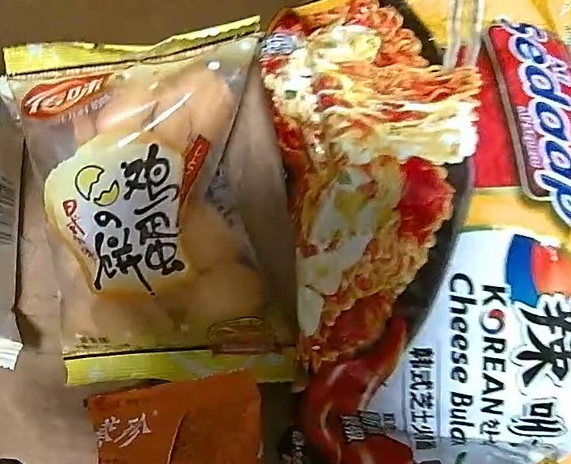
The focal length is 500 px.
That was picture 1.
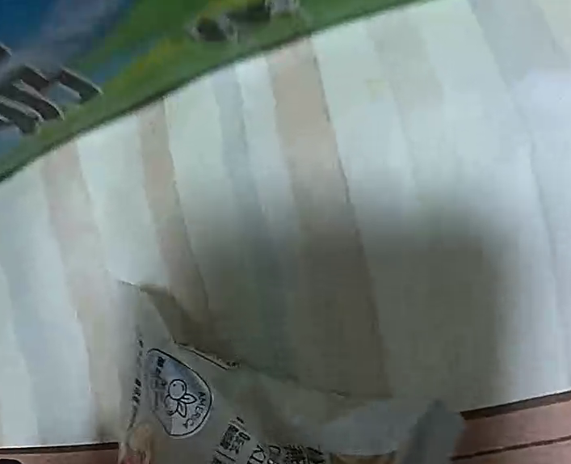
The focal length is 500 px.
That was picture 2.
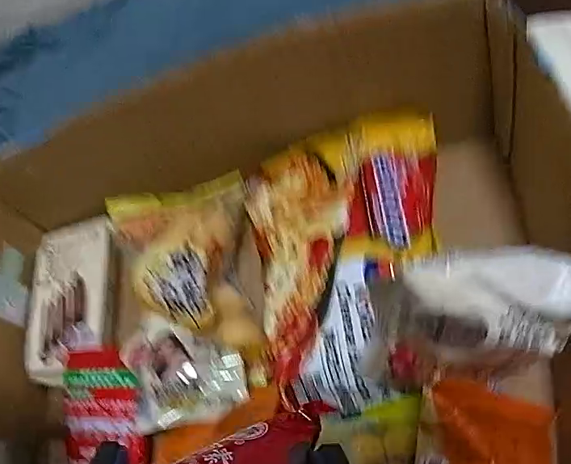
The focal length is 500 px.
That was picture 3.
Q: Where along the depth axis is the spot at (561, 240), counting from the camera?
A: The spot at (561, 240) sits about 7.5 inches away.
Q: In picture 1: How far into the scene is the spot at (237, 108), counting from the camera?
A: Maybe 6.3 inches.
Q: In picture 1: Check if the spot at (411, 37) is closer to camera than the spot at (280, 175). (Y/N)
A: Y
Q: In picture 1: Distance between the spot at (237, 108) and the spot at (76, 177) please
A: Somewhere around 2.2 inches.
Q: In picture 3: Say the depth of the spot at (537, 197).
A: About 8.5 inches from the camera.
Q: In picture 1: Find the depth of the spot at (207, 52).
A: Looks like 5.8 inches.
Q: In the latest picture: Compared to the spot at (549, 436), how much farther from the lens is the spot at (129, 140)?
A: Looks like 3.6 inches.
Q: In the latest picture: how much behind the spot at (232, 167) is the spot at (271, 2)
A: Roughly 29.2 inches farther from the camera.
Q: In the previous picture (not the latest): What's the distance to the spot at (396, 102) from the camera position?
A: Roughly 4.9 inches.
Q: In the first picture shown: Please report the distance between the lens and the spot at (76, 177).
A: I'd estimate 5.4 inches.
